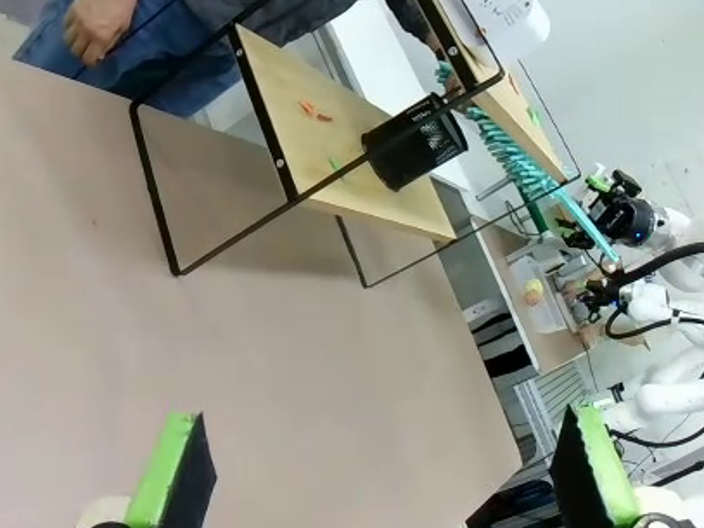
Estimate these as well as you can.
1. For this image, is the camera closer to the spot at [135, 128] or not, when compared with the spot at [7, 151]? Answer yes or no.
no
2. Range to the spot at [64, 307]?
The camera is 488 mm from the spot at [64, 307].
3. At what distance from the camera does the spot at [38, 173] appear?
It's roughly 529 mm from the lens.
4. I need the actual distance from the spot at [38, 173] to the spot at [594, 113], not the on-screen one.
Approximately 2828 mm.
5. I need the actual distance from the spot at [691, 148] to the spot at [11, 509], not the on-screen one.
About 2939 mm apart.
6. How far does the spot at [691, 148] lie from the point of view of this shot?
It's 2573 mm away.
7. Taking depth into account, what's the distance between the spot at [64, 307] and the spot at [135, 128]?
Estimated: 274 mm.
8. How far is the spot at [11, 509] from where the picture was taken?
Approximately 357 mm.
